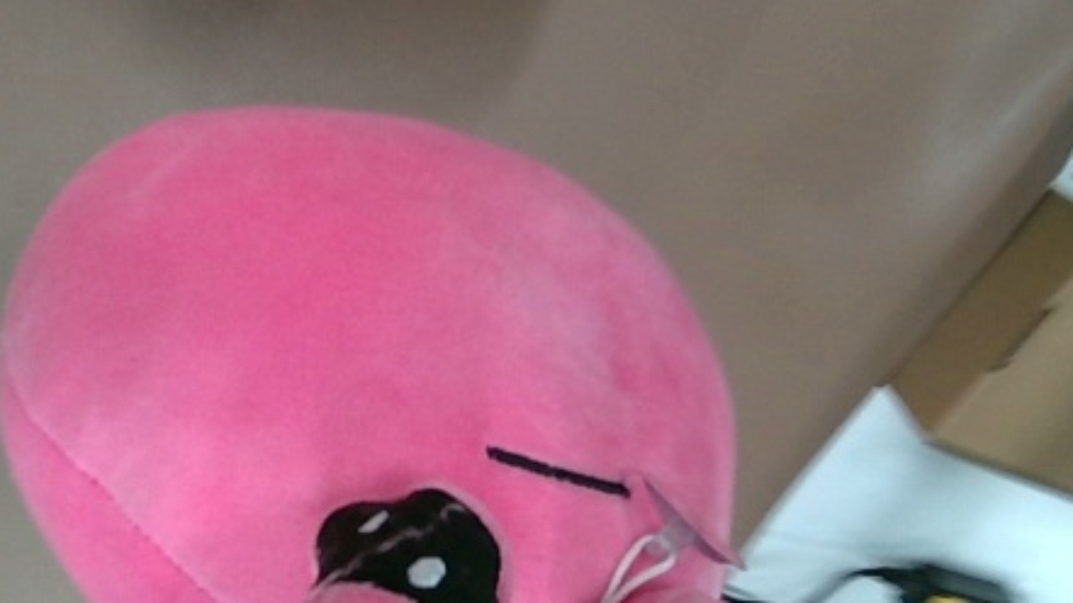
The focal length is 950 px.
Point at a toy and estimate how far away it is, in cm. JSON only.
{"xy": [368, 419], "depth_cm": 17.7}
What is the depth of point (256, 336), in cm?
17.6
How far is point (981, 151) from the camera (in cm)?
54.0
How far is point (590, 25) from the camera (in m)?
0.462
